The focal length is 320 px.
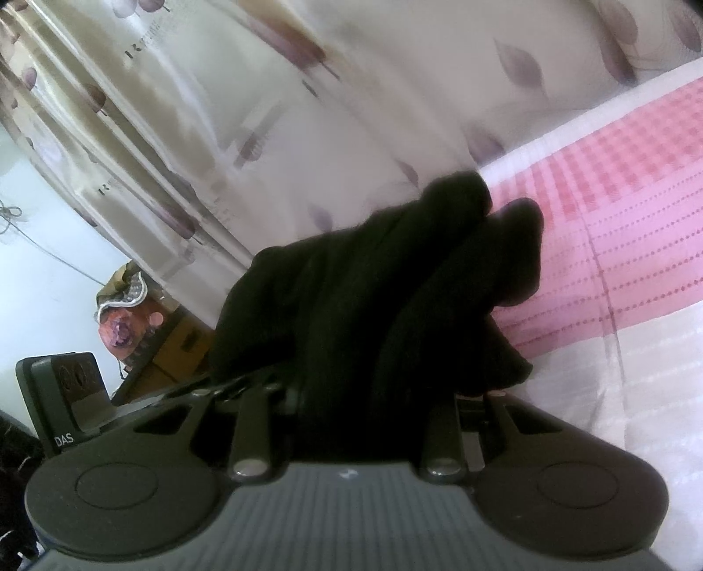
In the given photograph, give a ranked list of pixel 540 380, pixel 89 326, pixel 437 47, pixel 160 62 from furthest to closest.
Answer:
pixel 89 326 > pixel 160 62 > pixel 437 47 > pixel 540 380

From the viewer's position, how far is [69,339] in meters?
1.193

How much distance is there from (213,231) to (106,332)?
695 mm

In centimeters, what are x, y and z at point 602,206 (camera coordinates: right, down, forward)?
(22.1, -7.6, 21.8)

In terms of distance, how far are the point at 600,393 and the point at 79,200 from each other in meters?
1.549

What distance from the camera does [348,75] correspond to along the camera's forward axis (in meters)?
0.420

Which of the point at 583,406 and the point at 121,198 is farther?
the point at 121,198

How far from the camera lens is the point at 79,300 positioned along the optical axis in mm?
1264

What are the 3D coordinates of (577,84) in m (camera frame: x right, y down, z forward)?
(0.330, -0.301, 0.317)

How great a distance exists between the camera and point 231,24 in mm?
414

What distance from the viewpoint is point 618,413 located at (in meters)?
0.120

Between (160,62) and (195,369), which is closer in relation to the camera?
(160,62)

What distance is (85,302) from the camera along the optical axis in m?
1.281

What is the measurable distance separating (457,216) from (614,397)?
147mm

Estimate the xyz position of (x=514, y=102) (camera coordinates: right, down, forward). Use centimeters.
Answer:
(24.7, -28.6, 38.7)

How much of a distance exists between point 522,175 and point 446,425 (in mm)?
423

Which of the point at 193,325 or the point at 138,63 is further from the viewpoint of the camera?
the point at 193,325

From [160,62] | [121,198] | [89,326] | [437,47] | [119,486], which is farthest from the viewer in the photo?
[89,326]

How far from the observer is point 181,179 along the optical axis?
689 millimetres

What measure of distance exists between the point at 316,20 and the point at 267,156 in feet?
1.012

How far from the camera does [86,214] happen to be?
1.051m

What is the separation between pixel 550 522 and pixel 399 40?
535mm

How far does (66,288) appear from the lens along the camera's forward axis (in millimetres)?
1222
